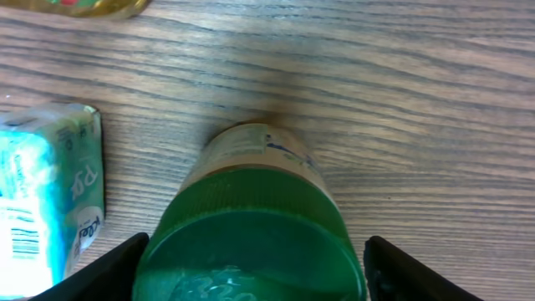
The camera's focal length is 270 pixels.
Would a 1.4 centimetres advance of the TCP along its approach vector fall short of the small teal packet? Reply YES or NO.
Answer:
YES
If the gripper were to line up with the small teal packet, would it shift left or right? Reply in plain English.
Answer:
The side of the gripper that the small teal packet is on is the left.
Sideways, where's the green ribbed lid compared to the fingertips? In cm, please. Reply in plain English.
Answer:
With respect to the gripper tips, the lateral displacement of the green ribbed lid is 0.4 centimetres left.
